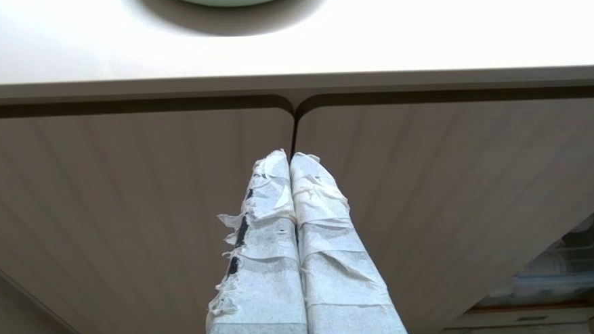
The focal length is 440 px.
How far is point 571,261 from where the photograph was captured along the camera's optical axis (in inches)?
39.55

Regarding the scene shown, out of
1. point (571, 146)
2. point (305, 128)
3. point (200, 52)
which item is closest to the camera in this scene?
point (200, 52)

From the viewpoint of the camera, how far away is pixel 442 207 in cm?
55.4

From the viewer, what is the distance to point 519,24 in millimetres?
412

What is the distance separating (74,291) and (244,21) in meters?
0.539

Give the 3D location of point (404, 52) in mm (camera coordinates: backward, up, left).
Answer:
(-377, 93, -87)

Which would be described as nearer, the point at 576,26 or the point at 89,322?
the point at 576,26

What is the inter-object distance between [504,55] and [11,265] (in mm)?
645

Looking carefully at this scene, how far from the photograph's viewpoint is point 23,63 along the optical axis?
1.100 feet

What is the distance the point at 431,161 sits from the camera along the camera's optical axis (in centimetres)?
46.9

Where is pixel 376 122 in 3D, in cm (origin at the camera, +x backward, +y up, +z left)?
(-40.7, 3.9, -7.0)

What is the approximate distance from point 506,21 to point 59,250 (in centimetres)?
56.9

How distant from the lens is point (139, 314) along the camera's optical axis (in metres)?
0.791

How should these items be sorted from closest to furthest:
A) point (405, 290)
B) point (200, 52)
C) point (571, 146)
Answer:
point (200, 52) < point (571, 146) < point (405, 290)

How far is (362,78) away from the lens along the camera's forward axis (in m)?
0.362

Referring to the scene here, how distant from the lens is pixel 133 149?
39.6 cm

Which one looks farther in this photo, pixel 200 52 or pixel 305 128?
pixel 305 128

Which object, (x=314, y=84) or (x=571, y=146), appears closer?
(x=314, y=84)

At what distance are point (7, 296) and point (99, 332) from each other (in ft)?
0.786

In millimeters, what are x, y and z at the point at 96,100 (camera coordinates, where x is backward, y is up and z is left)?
(-354, 56, 167)

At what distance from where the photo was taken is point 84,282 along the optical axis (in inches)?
25.32

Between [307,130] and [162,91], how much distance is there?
0.133 m

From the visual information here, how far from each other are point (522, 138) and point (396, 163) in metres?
0.120
